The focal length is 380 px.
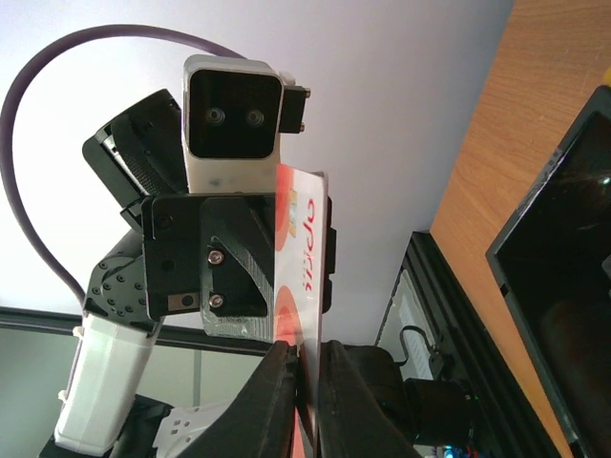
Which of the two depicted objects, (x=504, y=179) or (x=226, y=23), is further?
(x=226, y=23)

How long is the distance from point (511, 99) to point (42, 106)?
0.597 meters

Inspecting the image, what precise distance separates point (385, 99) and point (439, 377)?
0.375m

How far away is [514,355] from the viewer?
0.325 meters

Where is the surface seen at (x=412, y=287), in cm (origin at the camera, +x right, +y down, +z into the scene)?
(17.1, 9.6, 59.4)

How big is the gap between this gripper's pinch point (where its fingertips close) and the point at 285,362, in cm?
2.1

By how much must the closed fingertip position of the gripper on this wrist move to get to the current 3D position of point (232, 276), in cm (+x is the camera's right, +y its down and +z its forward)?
(-3.5, -1.0, 7.5)

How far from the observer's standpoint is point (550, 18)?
13.45 inches

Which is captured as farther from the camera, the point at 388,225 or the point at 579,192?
the point at 388,225

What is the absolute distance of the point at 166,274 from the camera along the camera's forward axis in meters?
0.178

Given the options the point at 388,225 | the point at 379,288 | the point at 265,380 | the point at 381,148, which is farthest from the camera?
the point at 379,288

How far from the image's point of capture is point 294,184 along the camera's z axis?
0.291 feet

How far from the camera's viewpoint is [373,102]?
0.534 m

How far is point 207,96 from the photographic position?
0.162 metres

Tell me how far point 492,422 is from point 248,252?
0.314 meters

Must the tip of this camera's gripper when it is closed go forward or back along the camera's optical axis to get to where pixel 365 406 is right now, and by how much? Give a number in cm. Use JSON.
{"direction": "back", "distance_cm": 3.6}

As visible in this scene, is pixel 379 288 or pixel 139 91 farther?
pixel 379 288

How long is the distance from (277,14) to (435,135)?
0.917 ft

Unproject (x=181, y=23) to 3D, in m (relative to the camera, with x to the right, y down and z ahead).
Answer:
(-0.163, -0.269, 0.488)

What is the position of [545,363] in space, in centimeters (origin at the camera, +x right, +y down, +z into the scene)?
(12.4, 7.0, 19.0)

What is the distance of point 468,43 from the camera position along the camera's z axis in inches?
19.38

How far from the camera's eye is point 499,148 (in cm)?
39.7

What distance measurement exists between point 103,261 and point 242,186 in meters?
0.148

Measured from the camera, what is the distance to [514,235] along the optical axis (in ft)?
0.761

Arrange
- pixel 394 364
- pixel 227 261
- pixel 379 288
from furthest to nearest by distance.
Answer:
pixel 379 288 → pixel 394 364 → pixel 227 261

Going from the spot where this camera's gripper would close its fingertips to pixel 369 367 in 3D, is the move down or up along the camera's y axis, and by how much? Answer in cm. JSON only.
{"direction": "down", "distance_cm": 10.4}

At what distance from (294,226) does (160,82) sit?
49.7 cm
